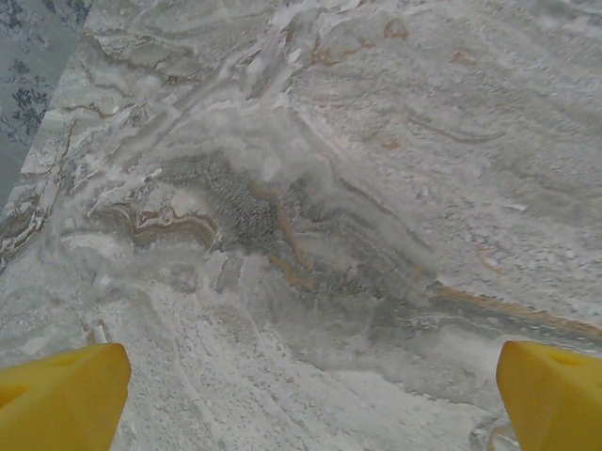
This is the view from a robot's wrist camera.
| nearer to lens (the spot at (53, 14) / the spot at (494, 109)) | spot at (494, 109) |
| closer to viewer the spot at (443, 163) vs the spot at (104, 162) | spot at (443, 163) |
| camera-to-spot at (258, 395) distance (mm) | 173 |
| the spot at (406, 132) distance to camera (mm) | 194 |
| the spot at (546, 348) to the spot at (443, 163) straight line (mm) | 118 |
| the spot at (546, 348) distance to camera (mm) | 83 |
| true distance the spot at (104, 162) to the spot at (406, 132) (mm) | 187 |
